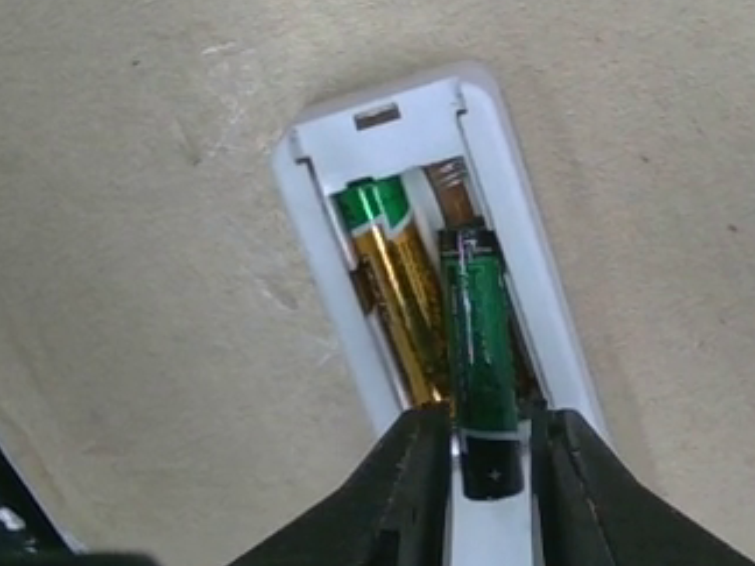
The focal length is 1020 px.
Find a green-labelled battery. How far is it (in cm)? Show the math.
Pixel: (469, 250)
Opposite edges: (471, 224), (493, 498)
Apparent size = √((493 − 471)² + (498 − 224)²) = 275 px
True size ≈ 4.3 cm
Depth = focal length × true size / apparent size = 1020 × 4.3 / 275 = 15.9 cm
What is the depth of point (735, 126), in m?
0.168
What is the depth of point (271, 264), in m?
0.178
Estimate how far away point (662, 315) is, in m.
0.180
